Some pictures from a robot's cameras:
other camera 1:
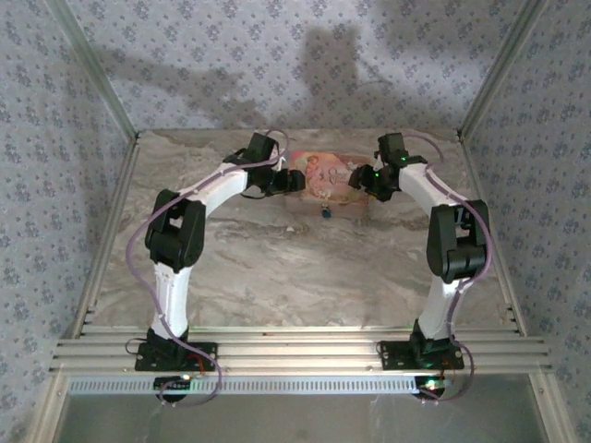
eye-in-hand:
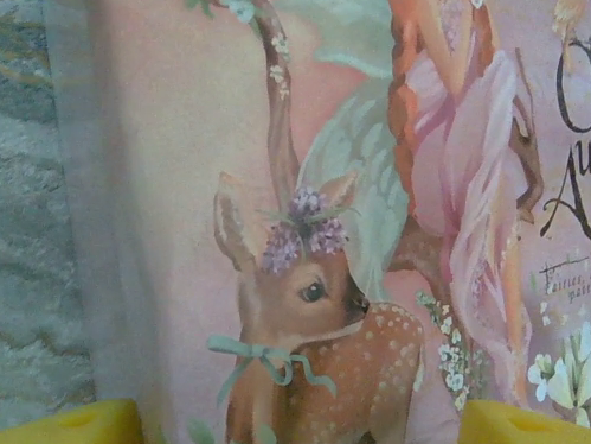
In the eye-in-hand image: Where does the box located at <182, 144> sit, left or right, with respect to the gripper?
Left.
